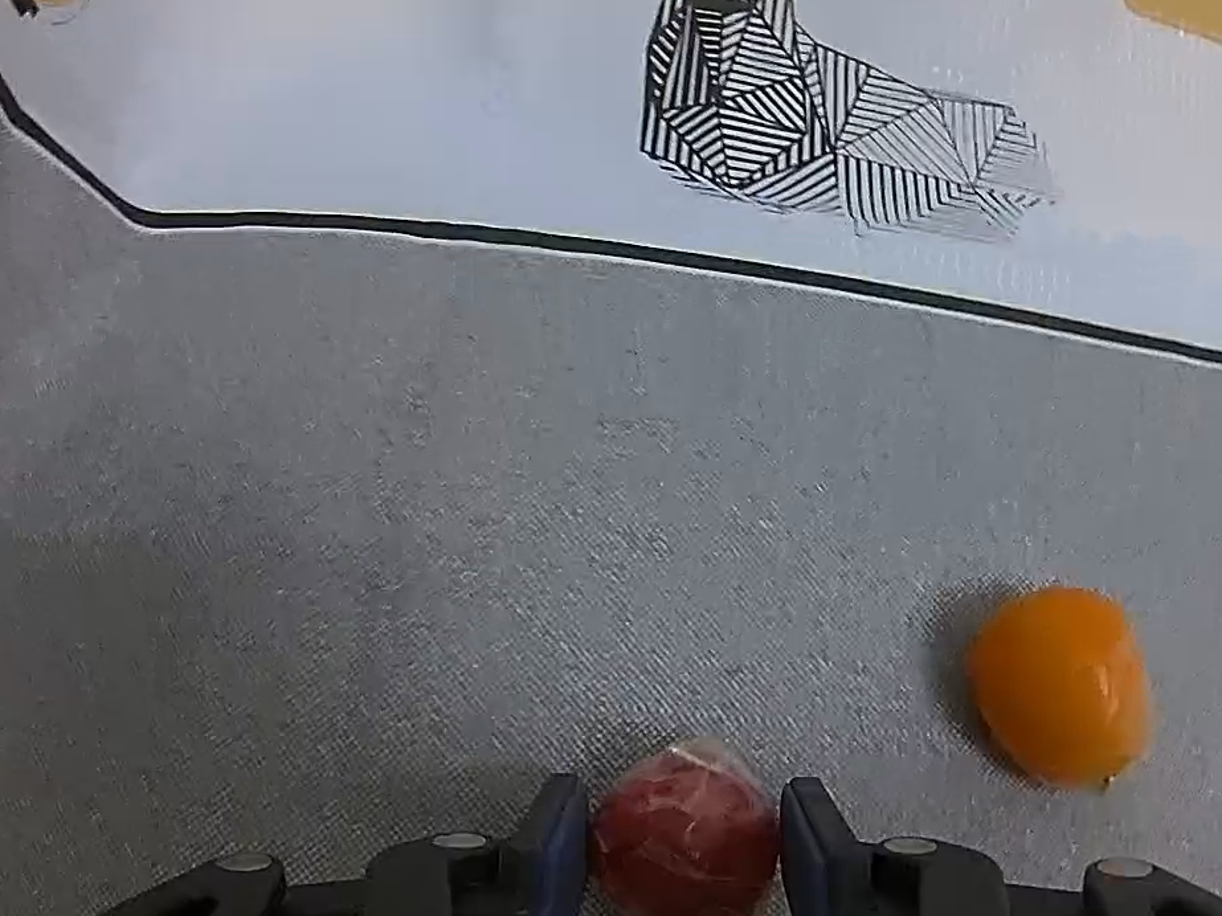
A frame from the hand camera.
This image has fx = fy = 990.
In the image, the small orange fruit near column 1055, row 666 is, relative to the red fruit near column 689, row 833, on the right.
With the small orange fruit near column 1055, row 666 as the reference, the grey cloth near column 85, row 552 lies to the left in the picture.
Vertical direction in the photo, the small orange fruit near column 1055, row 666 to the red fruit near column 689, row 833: down.
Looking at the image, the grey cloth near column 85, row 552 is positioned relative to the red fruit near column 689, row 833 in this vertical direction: up.
